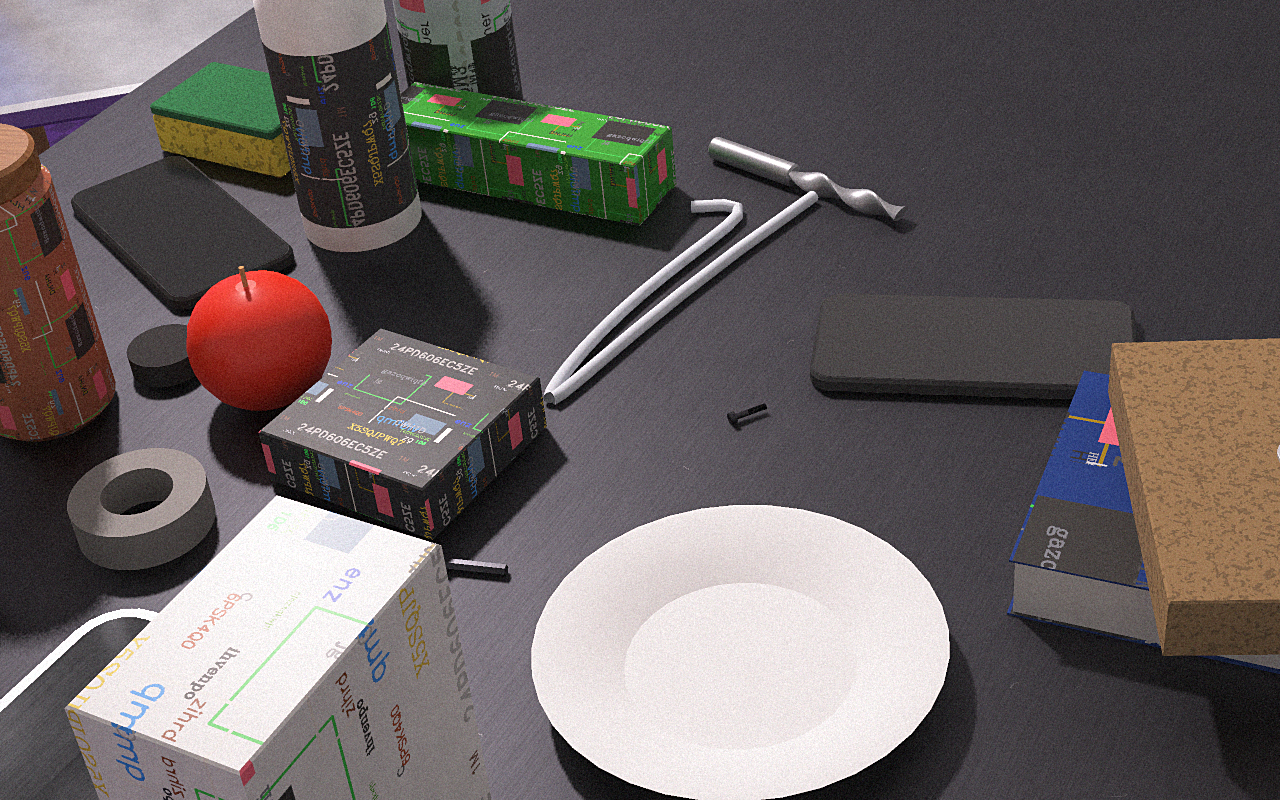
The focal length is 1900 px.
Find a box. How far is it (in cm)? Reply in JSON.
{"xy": [404, 431], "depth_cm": 83.2}
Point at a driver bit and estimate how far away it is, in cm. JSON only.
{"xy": [476, 567], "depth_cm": 79.5}
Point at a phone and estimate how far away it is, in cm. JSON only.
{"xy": [965, 344], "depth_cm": 88.3}
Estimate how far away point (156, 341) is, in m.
0.936
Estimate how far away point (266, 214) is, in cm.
105.0
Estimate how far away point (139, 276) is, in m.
1.010
